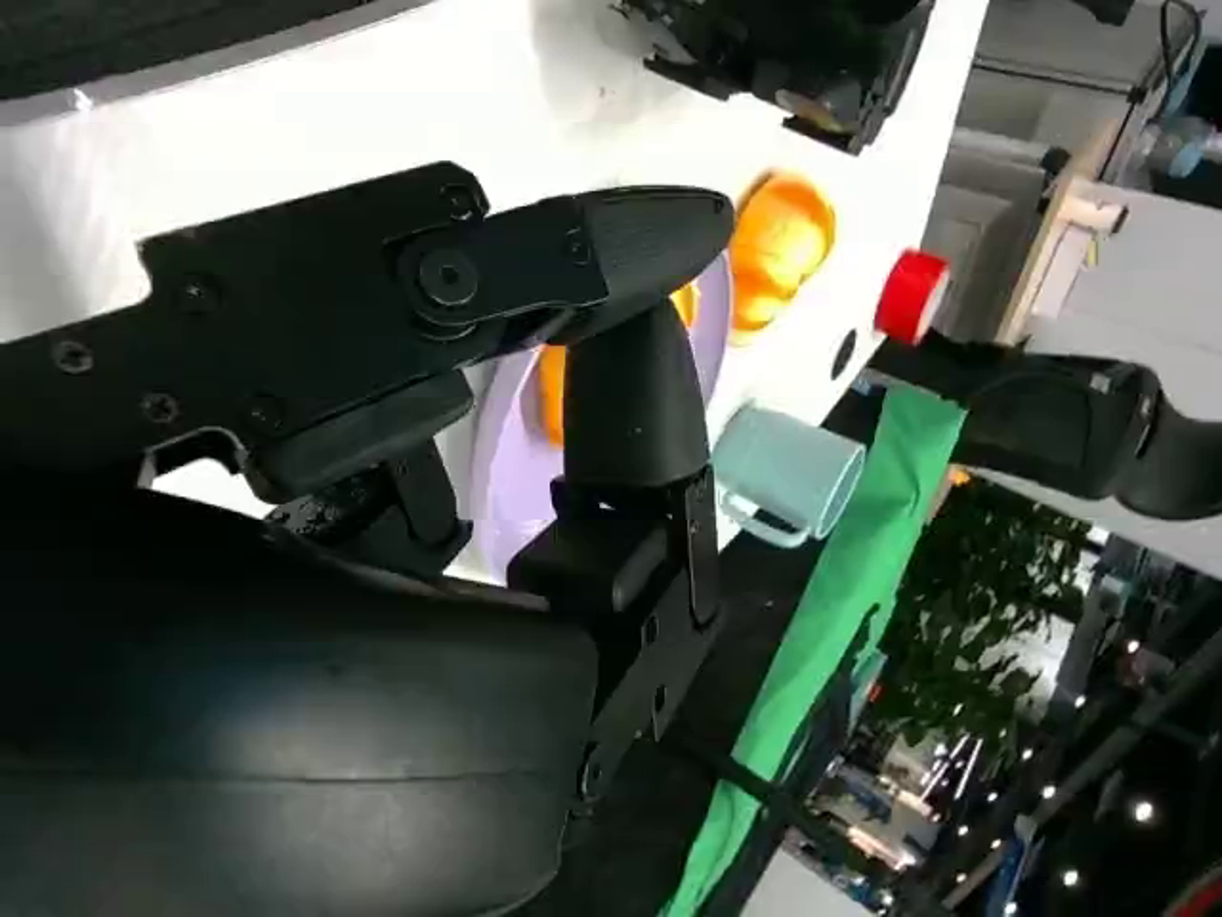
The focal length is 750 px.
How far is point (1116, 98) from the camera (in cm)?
198.2
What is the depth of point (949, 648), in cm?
415.0
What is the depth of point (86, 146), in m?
0.153
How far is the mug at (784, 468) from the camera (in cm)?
57.8
